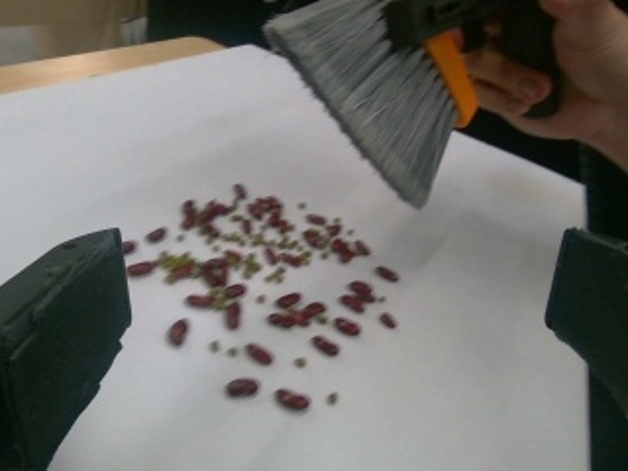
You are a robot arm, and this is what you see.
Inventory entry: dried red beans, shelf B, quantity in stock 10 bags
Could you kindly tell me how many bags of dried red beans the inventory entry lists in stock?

The entry lists 10 bags of dried red beans in stock.

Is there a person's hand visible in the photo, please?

Yes, there is.

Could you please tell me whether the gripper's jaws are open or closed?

Open

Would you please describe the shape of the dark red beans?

They are oval and elongated, with rounded ends.

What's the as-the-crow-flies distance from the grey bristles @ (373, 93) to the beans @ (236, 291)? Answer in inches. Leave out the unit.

5.3

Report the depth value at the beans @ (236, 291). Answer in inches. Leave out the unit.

9.9

